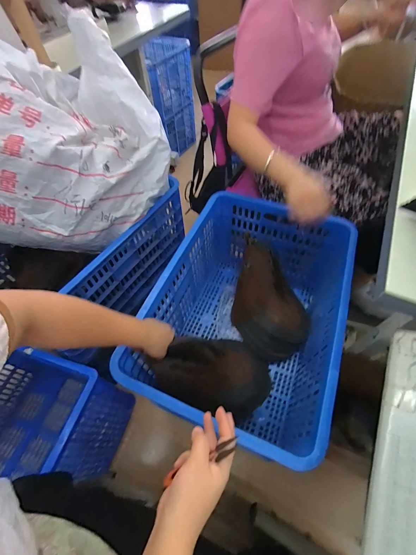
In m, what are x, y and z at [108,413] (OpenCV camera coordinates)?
(-0.307, 0.422, 0.785)

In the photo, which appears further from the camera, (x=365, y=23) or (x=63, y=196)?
(x=365, y=23)

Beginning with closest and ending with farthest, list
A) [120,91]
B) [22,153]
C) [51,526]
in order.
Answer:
[51,526], [22,153], [120,91]

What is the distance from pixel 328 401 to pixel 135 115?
805 mm

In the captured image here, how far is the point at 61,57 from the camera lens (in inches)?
36.26

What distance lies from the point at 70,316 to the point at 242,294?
1.725ft

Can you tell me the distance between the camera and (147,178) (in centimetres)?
67.6

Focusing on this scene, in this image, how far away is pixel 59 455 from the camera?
585mm

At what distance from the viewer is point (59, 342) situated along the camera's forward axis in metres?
0.37

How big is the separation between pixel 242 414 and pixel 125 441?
0.56 m

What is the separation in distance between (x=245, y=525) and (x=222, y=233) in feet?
2.92

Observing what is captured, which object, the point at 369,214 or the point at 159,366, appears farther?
the point at 369,214

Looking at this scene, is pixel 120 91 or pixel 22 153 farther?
pixel 120 91

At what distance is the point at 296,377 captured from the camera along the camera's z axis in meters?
0.73

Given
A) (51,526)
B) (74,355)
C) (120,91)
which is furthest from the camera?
(74,355)

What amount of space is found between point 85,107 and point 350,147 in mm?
825

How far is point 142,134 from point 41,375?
37.01 inches

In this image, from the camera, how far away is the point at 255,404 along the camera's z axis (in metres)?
0.67

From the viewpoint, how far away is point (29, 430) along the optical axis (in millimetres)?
912

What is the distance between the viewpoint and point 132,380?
1.582 feet

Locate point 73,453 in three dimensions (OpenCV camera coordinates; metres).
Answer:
(-0.347, 0.454, 0.654)

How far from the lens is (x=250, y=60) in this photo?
564 mm

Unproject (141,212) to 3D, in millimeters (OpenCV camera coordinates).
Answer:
(-179, -175, 680)
